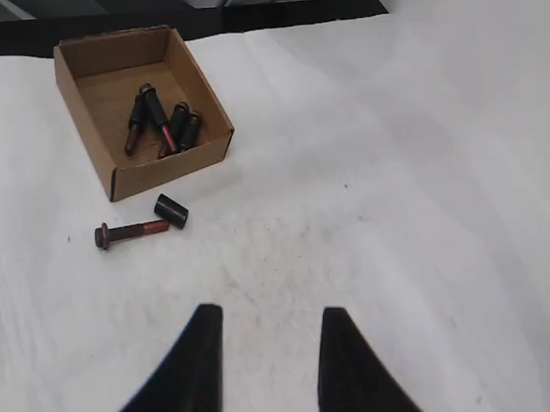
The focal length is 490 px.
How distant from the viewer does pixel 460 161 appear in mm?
641

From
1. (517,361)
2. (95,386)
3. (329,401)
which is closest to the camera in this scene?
(329,401)

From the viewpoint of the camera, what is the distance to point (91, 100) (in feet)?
1.66

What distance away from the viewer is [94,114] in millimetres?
497

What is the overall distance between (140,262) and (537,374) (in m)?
0.39

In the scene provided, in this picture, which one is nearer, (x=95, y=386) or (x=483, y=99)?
(x=95, y=386)

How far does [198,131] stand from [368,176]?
0.665ft

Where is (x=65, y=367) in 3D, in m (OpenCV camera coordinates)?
(-0.151, 0.116, 0.355)

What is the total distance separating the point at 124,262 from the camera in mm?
415

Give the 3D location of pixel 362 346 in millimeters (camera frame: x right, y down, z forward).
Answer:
(18, 29, 101)

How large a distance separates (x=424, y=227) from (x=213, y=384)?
48.6 centimetres

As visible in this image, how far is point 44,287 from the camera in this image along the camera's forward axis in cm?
38.4

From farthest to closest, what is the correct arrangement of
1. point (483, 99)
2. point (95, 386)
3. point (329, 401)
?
point (483, 99)
point (95, 386)
point (329, 401)

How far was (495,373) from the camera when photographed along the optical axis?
1.538 ft

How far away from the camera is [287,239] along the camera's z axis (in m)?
0.48

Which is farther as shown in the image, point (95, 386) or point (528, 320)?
point (528, 320)

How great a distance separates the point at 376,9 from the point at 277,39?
0.24 metres

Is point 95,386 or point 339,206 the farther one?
point 339,206

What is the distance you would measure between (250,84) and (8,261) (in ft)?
1.12

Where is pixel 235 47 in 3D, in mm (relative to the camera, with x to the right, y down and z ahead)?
(-52, -208, 639)

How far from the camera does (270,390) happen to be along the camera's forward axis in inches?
15.25

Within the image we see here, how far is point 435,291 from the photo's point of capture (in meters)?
0.51

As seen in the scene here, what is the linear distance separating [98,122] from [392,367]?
14.44 inches
